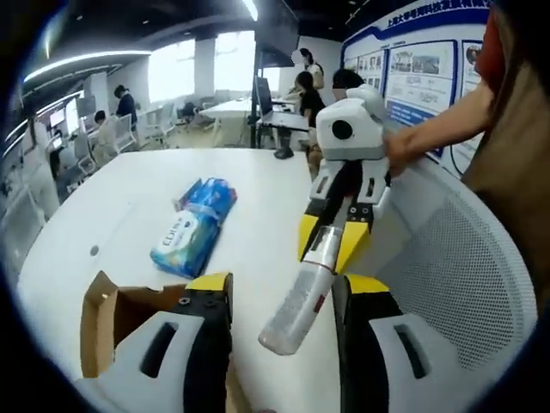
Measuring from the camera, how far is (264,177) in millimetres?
617

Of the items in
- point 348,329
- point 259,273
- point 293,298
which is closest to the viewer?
point 348,329

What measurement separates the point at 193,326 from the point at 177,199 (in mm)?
406

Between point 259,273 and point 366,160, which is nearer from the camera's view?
point 366,160

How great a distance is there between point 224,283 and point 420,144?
298 millimetres

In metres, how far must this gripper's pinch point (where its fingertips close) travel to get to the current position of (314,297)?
0.037

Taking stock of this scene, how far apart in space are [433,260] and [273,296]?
270 mm

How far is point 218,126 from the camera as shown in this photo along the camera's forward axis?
2.311 meters

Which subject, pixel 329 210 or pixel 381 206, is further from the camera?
pixel 329 210

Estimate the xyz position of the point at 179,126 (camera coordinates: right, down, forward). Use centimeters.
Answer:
(-253.5, -177.0, 370.2)

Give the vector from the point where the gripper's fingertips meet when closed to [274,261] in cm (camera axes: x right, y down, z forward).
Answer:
(-1.4, 7.2, 22.5)

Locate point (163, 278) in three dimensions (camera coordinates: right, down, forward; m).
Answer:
(-0.234, 0.155, 0.278)

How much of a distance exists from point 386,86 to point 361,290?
3.043 m

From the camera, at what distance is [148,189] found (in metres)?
0.518

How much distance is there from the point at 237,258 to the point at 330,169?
0.828ft

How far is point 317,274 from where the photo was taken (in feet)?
0.439

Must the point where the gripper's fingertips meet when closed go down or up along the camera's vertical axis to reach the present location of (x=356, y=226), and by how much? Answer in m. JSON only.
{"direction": "up", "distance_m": 0.027}

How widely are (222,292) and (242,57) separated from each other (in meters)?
5.344

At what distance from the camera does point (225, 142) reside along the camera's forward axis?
263.9cm

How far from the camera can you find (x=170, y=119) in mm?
2859

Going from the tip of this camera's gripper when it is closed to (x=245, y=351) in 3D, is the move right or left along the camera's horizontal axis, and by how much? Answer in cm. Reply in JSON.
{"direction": "left", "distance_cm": 5.3}

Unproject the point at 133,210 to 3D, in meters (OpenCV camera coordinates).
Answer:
(-0.459, 0.034, 0.423)

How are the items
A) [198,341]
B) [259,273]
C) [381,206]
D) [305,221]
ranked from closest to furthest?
[198,341] → [381,206] → [305,221] → [259,273]

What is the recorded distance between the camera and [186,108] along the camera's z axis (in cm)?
369.7

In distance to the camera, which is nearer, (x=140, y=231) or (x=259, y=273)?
(x=259, y=273)

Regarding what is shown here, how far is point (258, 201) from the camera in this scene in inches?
19.87

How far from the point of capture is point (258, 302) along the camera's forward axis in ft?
0.895
